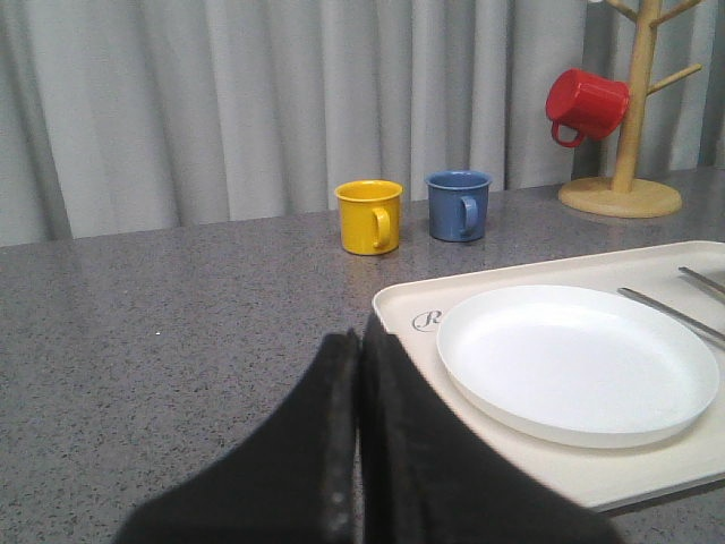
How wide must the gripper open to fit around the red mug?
approximately 9.8 cm
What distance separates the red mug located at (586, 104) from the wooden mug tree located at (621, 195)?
approximately 15.0 cm
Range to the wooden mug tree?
approximately 75.8 cm
